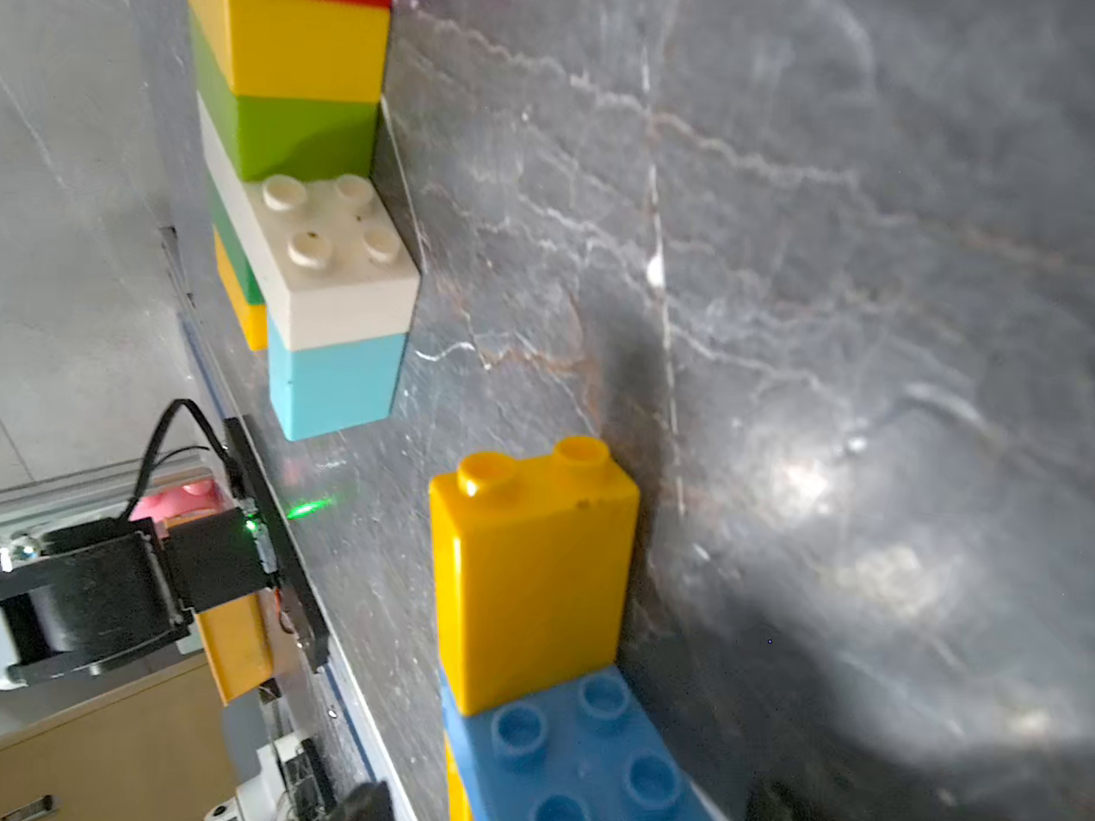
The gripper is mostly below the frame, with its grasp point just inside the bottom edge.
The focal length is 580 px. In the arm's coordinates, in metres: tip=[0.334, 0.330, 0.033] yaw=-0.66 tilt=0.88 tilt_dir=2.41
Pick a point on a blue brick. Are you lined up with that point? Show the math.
Blue brick: at (640, 785)
Where the gripper would land, going straight down: (580, 809)
Offset right in the image ≈ 0.006 m
Offset up in the image ≈ 0.004 m
Image right, in the arm's axes = (cos(yaw), sin(yaw)) = (cos(-0.66), sin(-0.66)) = (0.790, -0.613)
Image up, in the arm's axes = (-sin(yaw), cos(yaw)) = (0.613, 0.790)
Move = offset right × image right + offset up × image up = 0.006 × (0.790, -0.613) + 0.004 × (0.613, 0.790) = (0.007, -0.001) m
Goal = tip + move = (0.334, 0.330) + (0.007, -0.001) = (0.341, 0.329) m
Length of the move = √(0.007² + (-0.001)²) = 0.007 m
Lined up (within 0.02 m)? 0.007 < 0.02, so yes
